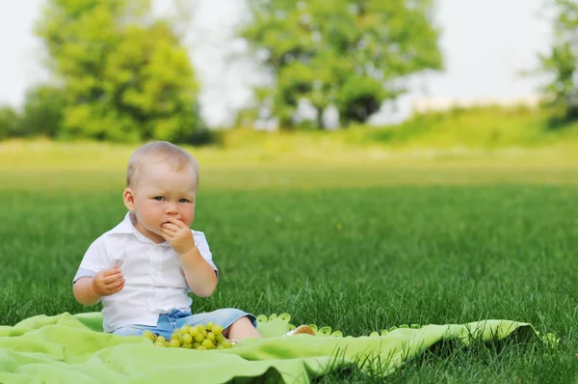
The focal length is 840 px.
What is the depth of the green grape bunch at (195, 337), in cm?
341.2
